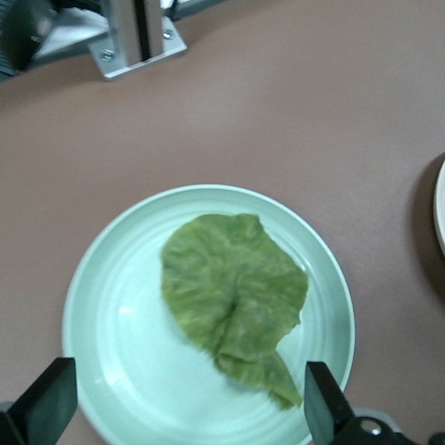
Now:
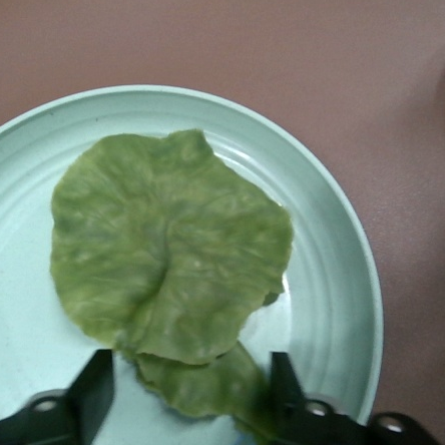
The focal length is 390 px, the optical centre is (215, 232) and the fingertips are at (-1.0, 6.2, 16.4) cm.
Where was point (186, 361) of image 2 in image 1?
[246, 359]
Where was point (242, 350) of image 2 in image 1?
[276, 354]
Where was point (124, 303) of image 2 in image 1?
[211, 322]
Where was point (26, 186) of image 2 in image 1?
[144, 238]
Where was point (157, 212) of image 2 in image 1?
[230, 268]
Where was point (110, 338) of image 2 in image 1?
[200, 341]
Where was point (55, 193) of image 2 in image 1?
[165, 247]
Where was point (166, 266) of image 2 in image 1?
[235, 302]
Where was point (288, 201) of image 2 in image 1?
[306, 267]
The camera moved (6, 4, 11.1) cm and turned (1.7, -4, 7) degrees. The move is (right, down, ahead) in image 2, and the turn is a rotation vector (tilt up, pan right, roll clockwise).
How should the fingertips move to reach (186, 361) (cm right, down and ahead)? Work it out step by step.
In image 1: (246, 359)
Lens distortion: small
Without the rotation = (246, 359) rotated by (-1.7, 4, -7) degrees = (290, 367)
Shift in x = 290 - 186 = 104 px
Pixels from centre = 290 - 215 = 75 px
Depth = (focal length * move right - pixels from centre * move ahead) / shift = (390 * 6 - 75 * 11.1) / 104 = (2340 - 832.5) / 104 = 1507.5 / 104 = 14.5 cm
Right of the camera = (x - centre x) * depth / focal length = (186 - 215) * 14.5 / 390 = -1.1 cm
Down from the camera = (y - centre y) * depth / focal length = (361 - 232) * 14.5 / 390 = 4.8 cm
From the fingertips = (right, down, depth) - fingertips = (-1.1, 4.8, 14.5) - (-1.0, 6.2, 16.4) = (-0.1, -1.4, -1.9) cm
If I closed now, would that point be between the fingertips? maybe
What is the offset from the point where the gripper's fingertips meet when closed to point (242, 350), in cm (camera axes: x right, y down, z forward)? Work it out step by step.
In image 1: (276, 354)
Lens distortion: small
Without the rotation = (276, 354) rotated by (-1.7, 4, -7) degrees = (321, 358)
Shift in x = 321 - 242 = 79 px
Pixels from centre = 321 - 215 = 106 px
Depth = (focal length * move right - pixels from centre * move ahead) / shift = (390 * 6 - 106 * 11.1) / 79 = (2340 - 1176.6) / 79 = 1163.4 / 79 = 14.7 cm
Right of the camera = (x - centre x) * depth / focal length = (242 - 215) * 14.7 / 390 = 1.0 cm
Down from the camera = (y - centre y) * depth / focal length = (350 - 232) * 14.7 / 390 = 4.4 cm
From the fingertips = (right, down, depth) - fingertips = (1.0, 4.4, 14.7) - (-1.0, 6.2, 16.4) = (2.0, -1.8, -1.7) cm
If I closed now, would that point be between the fingertips? no
